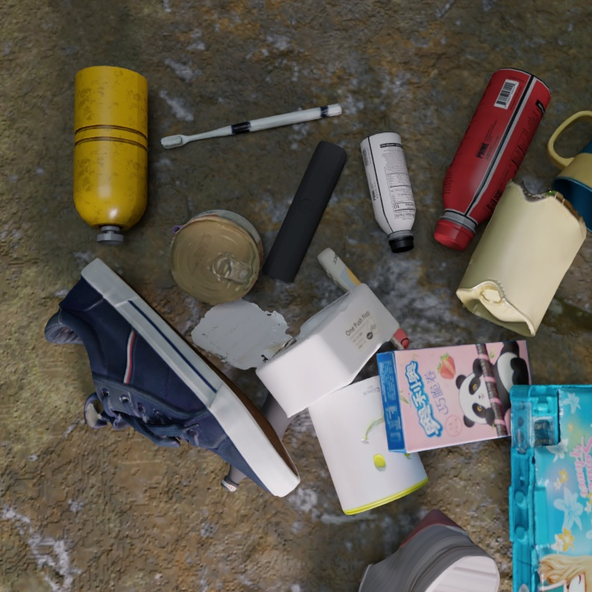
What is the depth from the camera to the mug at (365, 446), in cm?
69.1
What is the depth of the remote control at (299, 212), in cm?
75.3
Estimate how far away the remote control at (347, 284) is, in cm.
72.9
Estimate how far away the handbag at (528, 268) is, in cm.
69.3
